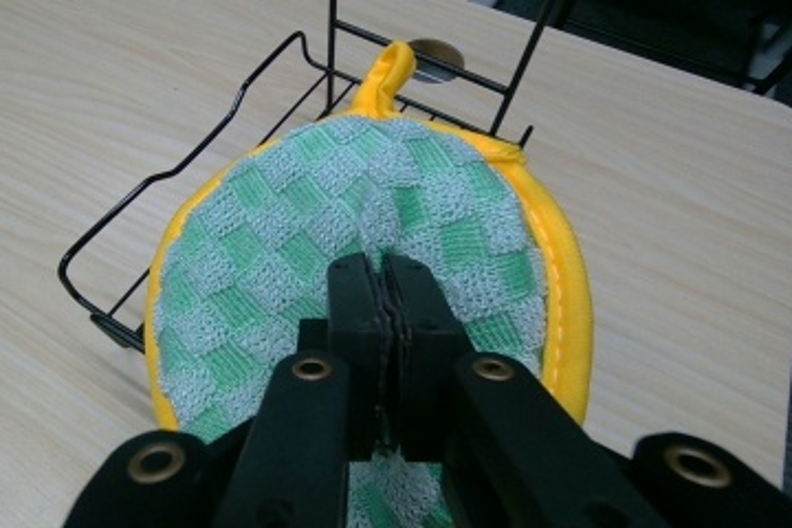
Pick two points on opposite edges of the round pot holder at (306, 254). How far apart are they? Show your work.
Actual size ~ 12.9 cm
Opposite edges: (160, 249), (571, 227)
Size in the image = sqrt((571 - 160)**2 + (249 - 227)**2) = 412 px
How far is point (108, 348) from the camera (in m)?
0.240
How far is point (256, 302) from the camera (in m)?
0.128
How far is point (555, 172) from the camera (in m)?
0.300
